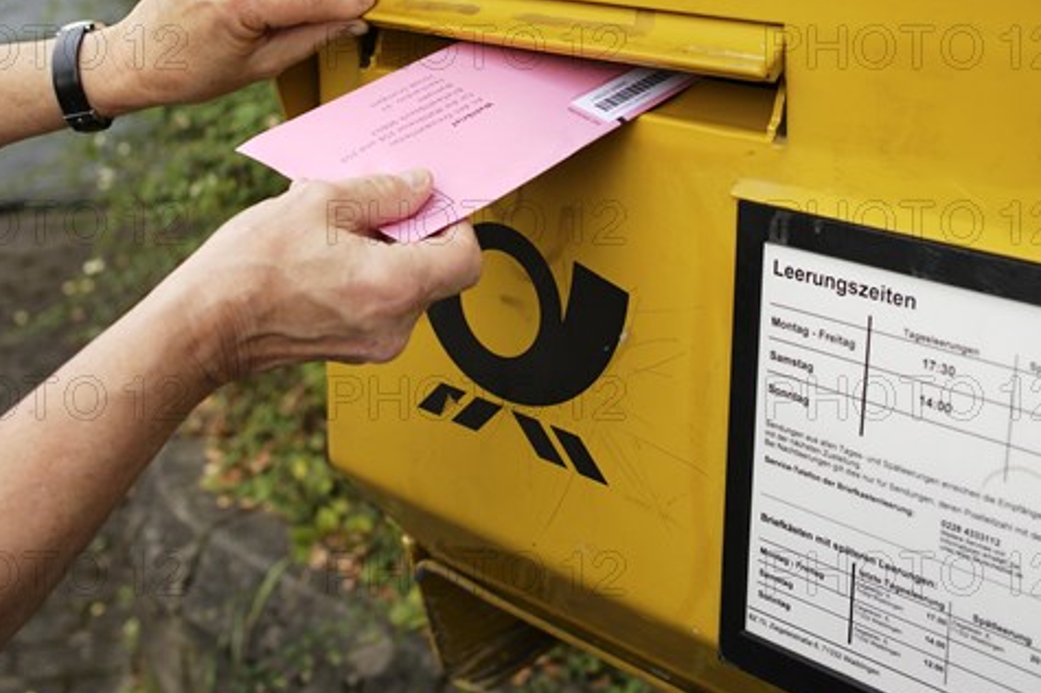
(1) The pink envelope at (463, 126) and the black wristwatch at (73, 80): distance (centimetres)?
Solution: 26.6 cm
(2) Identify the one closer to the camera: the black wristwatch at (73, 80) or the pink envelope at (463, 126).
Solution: The pink envelope
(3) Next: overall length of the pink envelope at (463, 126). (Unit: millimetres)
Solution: 181 mm
